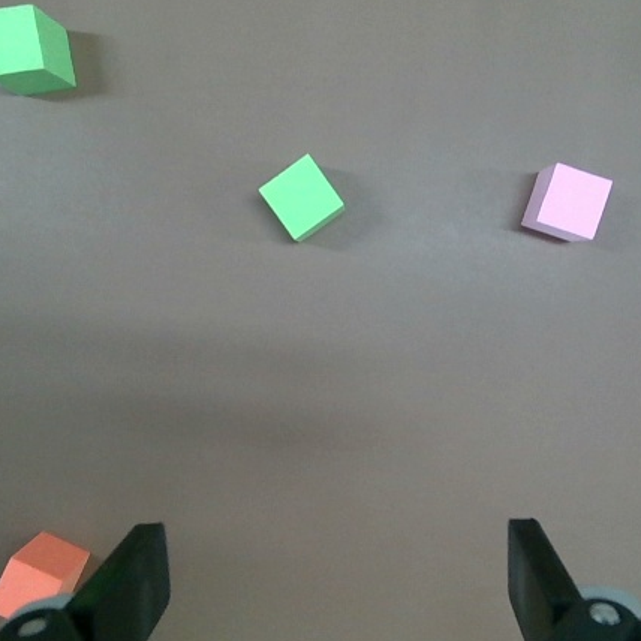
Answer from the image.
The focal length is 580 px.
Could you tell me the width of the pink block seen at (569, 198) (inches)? about 2.8 inches
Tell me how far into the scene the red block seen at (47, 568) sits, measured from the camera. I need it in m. about 0.598 meters
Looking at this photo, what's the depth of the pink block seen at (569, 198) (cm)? about 57.0 centimeters
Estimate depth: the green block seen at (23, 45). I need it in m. about 0.550 meters
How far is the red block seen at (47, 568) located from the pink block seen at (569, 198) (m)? about 0.655 meters
